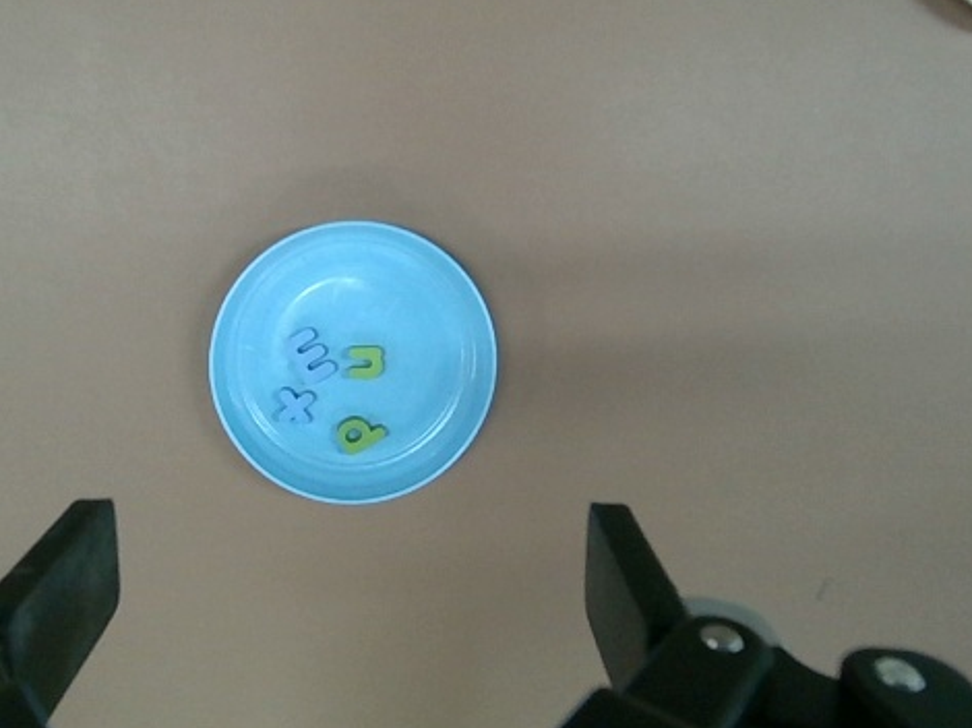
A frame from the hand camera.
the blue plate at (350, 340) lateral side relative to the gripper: left
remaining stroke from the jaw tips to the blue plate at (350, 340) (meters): 0.409
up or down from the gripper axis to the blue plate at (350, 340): down
